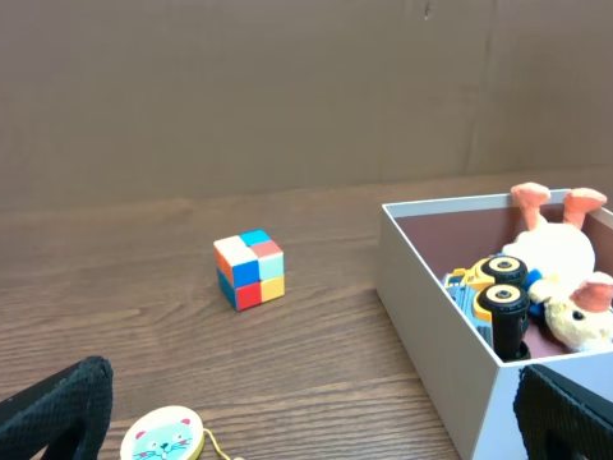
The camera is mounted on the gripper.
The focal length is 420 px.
Which word, left or right, makes 'the plush duck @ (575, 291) is not to the ___ of the gripper' true from the camera's view? Return JSON.
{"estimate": "left"}
If the wrist camera were aimed at the plush duck, which way should it pan to aim at the cube @ (248, 253), right or left? Return JSON.
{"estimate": "left"}
